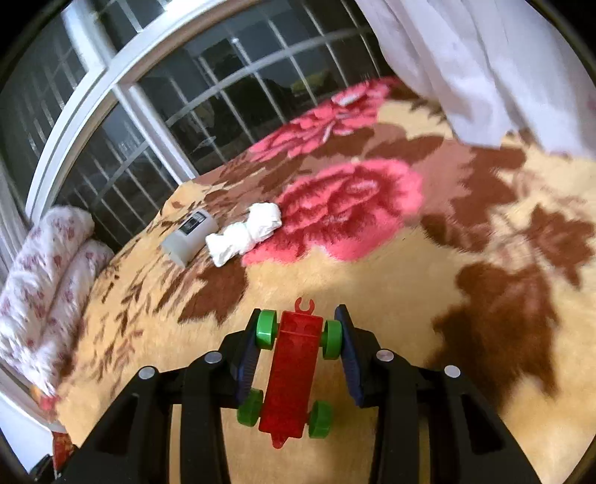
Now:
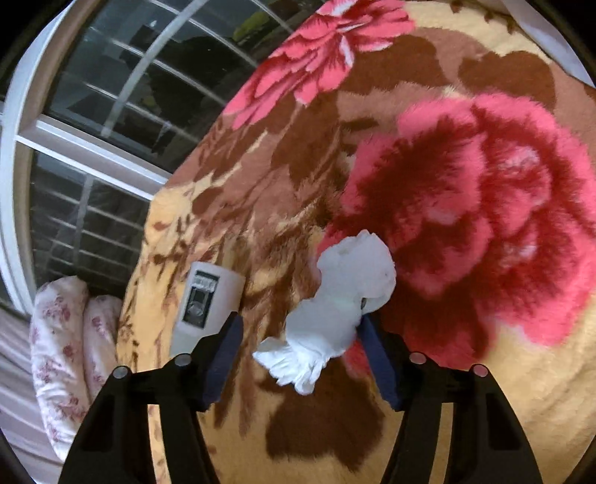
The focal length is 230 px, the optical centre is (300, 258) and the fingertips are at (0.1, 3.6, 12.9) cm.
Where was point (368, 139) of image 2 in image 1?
[302, 178]
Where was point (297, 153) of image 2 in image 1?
[271, 181]
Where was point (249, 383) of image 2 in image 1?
[192, 277]
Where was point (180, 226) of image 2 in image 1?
[192, 206]
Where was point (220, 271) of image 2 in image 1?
[208, 215]
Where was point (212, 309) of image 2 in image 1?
[195, 229]
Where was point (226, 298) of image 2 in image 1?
[204, 229]
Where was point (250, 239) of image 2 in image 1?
[229, 215]
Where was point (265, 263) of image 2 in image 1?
[231, 223]
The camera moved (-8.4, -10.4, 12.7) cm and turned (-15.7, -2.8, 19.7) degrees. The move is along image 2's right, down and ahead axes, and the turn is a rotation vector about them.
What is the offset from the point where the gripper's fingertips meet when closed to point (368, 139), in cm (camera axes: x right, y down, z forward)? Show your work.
In image 1: (302, 178)
Lens distortion: too large to triangulate
Depth by eye ≈ 14.3 cm
Right of the camera ≈ 4.9 cm
Down from the camera ≈ -8.5 cm
From the fingertips = (right, down, depth) - fingertips = (4.9, -8.5, 14.3) - (0.1, 3.6, 12.9) = (4.8, -12.1, 1.4) cm
Between the fingers? no
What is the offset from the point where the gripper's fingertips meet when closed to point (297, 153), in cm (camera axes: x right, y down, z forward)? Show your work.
In image 1: (271, 181)
Lens distortion: too large to triangulate
Depth by eye ≈ 18.8 cm
Right of the camera ≈ -0.2 cm
Down from the camera ≈ -9.3 cm
From the fingertips = (right, down, depth) - fingertips = (-0.2, -9.3, 18.8) - (0.1, 3.6, 12.9) = (-0.3, -12.9, 5.9) cm
Between the fingers? no
